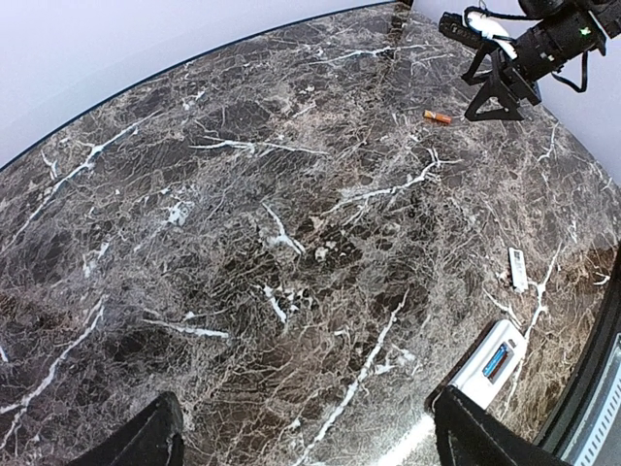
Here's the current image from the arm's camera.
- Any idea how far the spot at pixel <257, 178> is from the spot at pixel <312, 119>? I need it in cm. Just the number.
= 11.9
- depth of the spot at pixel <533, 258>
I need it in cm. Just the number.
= 36.5
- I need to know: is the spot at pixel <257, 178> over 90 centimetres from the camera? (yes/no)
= No.
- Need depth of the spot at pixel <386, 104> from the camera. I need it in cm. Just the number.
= 45.5
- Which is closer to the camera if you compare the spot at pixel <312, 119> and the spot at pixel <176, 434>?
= spot at pixel <176, 434>
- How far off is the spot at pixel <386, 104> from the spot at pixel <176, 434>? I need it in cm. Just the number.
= 47.7
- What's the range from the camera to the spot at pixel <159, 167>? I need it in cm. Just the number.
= 36.6
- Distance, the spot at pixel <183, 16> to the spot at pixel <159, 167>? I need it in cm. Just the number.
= 26.4
